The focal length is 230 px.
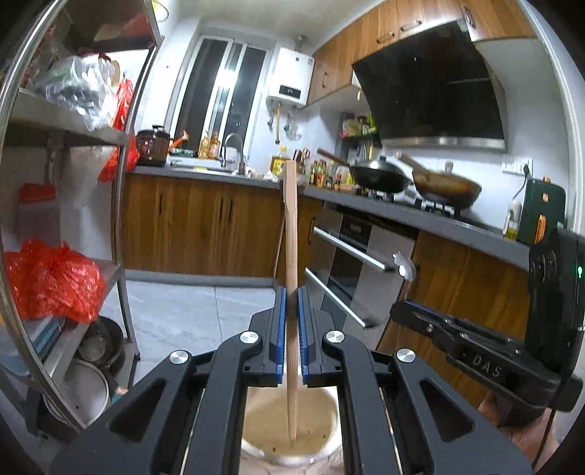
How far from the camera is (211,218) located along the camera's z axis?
139.2cm

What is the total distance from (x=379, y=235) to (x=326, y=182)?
108.3 centimetres

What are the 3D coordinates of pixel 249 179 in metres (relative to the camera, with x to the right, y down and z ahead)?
(-0.254, -0.377, 1.383)

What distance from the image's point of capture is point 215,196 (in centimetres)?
136.1

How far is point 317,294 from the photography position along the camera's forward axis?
1.065 m

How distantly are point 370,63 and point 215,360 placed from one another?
1517 mm

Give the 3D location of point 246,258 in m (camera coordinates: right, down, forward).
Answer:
(-0.306, 0.137, 1.558)

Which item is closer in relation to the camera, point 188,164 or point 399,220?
point 399,220

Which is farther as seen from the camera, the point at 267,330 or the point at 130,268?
the point at 130,268

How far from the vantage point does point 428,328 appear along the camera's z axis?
0.407 feet

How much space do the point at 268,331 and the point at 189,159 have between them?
76.66 inches

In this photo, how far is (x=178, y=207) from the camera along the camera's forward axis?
4.237ft

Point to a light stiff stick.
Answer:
(291, 234)

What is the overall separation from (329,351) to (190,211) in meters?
1.426

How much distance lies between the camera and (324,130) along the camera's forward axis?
5.874 feet

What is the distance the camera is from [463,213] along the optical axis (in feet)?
2.763

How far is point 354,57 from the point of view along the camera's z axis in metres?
1.100

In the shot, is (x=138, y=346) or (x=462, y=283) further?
(x=138, y=346)
